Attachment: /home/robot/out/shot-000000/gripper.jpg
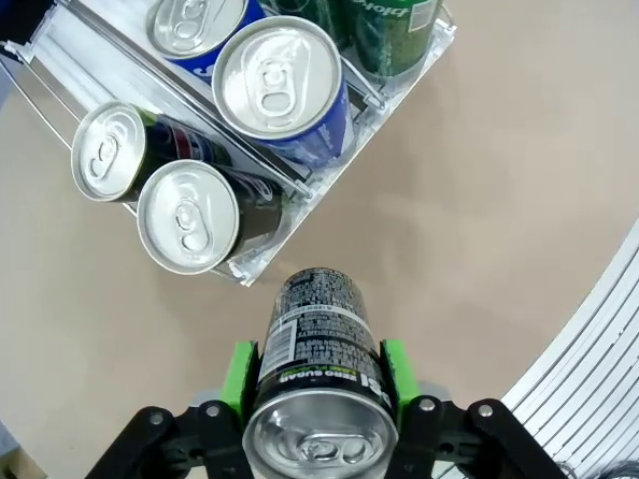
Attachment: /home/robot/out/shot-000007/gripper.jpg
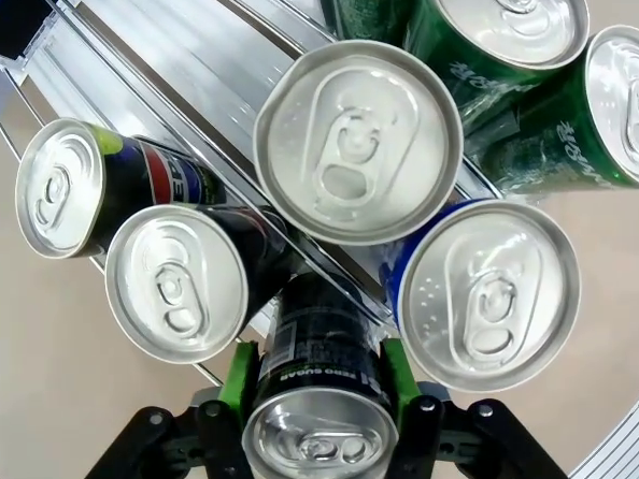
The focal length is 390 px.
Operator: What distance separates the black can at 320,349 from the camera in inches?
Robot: 4.8 inches
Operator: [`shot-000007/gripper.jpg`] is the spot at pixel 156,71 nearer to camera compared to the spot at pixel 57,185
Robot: No
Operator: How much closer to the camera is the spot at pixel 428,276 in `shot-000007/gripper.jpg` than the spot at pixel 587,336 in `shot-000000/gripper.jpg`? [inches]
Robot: 11.8 inches
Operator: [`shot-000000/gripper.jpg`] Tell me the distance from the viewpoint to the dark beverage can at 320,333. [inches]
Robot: 5.2 inches
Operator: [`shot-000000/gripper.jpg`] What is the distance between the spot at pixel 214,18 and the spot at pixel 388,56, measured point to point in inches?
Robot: 4.1 inches
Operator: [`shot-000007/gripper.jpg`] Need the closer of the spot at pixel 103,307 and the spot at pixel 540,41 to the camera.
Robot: The spot at pixel 540,41
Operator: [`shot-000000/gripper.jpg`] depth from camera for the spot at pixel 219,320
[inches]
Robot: 12.0 inches
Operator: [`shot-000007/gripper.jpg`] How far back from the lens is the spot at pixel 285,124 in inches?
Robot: 3.7 inches
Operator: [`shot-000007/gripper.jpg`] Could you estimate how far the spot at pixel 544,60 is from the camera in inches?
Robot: 3.4 inches
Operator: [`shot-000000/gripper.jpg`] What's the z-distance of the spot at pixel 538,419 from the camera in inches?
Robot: 16.1 inches
